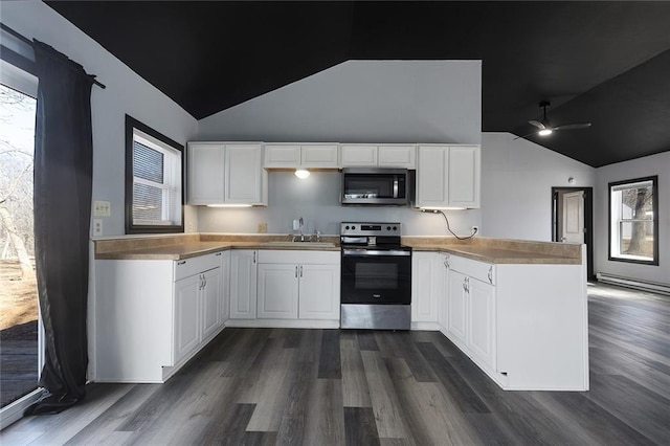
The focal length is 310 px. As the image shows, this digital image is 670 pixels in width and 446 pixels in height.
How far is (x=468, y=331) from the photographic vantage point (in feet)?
8.46

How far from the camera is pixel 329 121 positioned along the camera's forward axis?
388 cm

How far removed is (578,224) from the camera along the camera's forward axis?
21.5 ft

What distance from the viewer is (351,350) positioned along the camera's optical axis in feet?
9.00

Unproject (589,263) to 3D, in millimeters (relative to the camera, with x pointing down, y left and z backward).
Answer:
(856, -5415, -6605)

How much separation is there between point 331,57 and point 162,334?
3.31 meters

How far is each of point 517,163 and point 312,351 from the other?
231 inches

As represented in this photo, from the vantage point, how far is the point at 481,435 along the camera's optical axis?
5.35 ft

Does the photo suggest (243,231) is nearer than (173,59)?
No

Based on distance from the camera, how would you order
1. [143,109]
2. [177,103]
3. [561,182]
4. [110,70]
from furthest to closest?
1. [561,182]
2. [177,103]
3. [143,109]
4. [110,70]

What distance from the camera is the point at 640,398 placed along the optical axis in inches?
78.5

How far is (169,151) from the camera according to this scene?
3.41 metres

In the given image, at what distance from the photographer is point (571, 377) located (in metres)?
2.10

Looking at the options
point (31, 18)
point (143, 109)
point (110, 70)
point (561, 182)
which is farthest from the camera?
point (561, 182)

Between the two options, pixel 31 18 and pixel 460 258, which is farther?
pixel 460 258

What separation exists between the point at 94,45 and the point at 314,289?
2669mm

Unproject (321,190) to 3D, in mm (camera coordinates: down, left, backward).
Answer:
(-410, 163, -3869)

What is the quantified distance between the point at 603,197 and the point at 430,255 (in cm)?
547

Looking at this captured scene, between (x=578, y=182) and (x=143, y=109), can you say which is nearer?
(x=143, y=109)

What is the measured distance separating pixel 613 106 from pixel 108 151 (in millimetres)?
6356

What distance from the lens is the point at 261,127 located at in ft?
12.8

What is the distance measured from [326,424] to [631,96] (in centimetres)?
563

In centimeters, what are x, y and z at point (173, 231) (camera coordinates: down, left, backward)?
(10, 174, -334)
